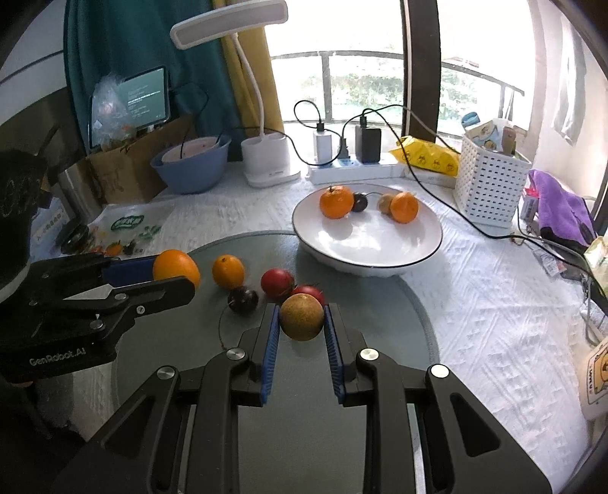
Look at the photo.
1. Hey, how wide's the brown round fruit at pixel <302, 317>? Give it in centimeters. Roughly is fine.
Around 2 cm across.
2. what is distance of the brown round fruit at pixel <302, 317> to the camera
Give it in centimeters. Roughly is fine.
Estimated at 11 cm.
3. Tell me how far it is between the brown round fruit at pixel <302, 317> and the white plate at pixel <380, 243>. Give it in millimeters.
181 mm
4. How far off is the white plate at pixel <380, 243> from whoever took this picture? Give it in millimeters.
That's 260 mm.
